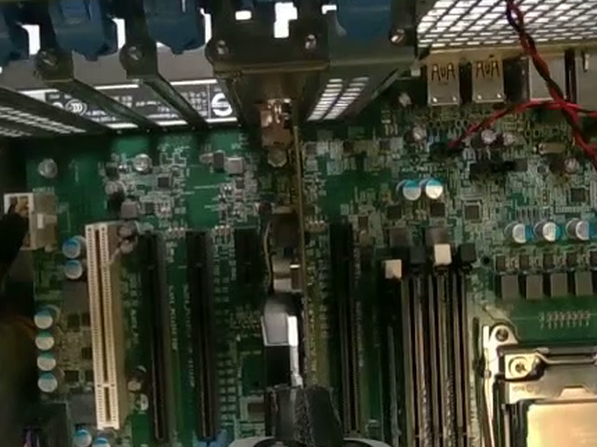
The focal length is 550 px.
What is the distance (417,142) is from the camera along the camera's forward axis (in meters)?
0.232

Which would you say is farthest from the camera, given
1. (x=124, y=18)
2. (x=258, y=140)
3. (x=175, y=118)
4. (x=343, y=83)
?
(x=258, y=140)

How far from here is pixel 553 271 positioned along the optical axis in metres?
0.244

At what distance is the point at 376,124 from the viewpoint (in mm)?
238

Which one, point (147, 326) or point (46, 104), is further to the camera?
point (147, 326)

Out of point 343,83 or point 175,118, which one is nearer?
point 343,83

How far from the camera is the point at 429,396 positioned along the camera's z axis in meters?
0.243

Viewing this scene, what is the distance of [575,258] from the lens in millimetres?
244

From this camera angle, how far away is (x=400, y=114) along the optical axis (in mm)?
238

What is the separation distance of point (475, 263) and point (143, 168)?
0.491 ft

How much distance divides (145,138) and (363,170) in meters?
0.096

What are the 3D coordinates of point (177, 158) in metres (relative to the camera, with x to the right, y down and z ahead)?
(-0.053, -0.028, 0.235)

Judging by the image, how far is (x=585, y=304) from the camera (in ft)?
0.809

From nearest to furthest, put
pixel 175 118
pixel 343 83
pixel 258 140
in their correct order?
pixel 343 83
pixel 175 118
pixel 258 140

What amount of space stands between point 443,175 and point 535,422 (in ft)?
0.367

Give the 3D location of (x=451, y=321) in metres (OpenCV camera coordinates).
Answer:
(0.066, 0.042, 0.242)

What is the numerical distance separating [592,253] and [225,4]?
199 millimetres

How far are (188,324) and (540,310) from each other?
15.4 cm

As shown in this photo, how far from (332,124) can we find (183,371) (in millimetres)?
126

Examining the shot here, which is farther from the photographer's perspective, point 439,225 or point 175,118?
point 439,225

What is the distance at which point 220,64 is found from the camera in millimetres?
126

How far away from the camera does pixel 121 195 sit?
0.234m

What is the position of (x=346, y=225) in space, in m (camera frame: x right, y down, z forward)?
(0.020, 0.001, 0.236)
